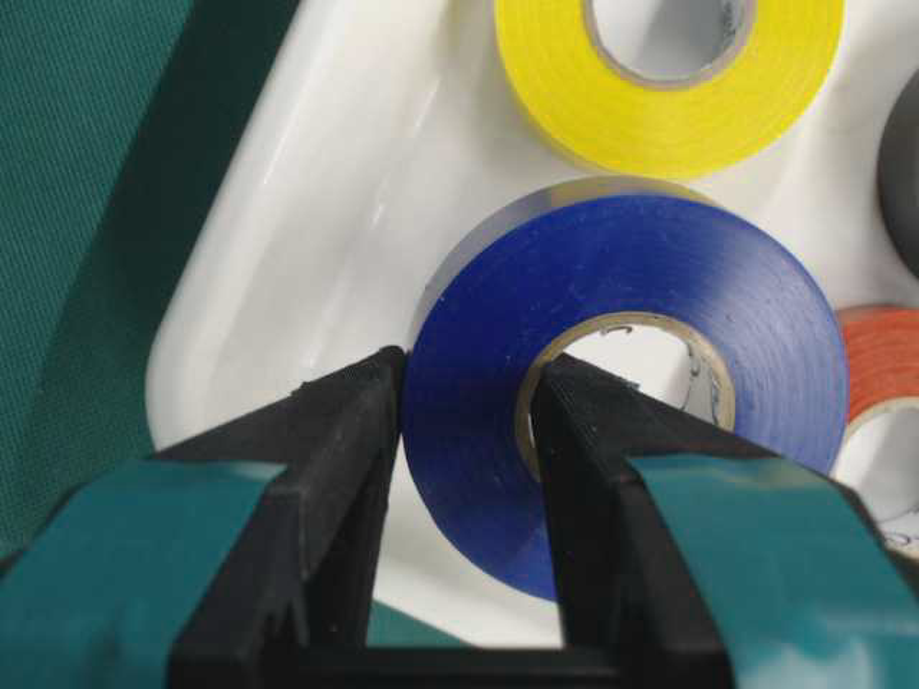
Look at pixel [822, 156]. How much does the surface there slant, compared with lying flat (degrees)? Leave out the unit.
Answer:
4
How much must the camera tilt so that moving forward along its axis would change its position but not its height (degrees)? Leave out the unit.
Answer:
84
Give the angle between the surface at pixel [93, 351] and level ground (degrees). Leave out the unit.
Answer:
0
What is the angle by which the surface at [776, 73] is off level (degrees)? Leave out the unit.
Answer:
3
